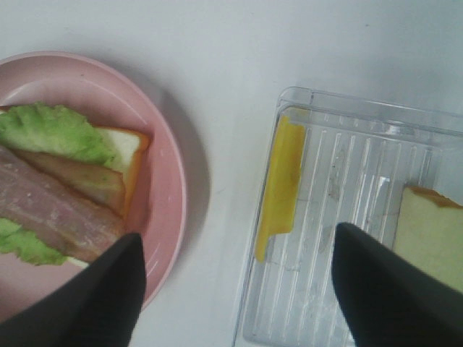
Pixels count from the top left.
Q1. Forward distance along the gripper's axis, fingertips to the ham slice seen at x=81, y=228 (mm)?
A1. 120 millimetres

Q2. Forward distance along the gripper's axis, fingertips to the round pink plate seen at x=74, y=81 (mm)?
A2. 182 millimetres

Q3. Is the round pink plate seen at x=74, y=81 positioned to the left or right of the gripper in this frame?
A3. left

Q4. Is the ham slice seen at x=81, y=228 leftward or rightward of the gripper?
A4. left

